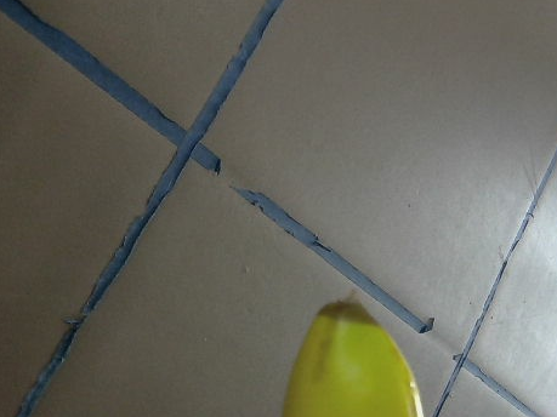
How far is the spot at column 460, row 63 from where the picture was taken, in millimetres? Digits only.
467

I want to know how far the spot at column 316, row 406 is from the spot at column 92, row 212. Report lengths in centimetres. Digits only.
17.6

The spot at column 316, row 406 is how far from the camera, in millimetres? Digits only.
154

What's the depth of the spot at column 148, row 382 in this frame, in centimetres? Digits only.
32.6

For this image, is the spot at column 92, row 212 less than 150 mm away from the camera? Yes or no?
No

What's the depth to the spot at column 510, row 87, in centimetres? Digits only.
52.6

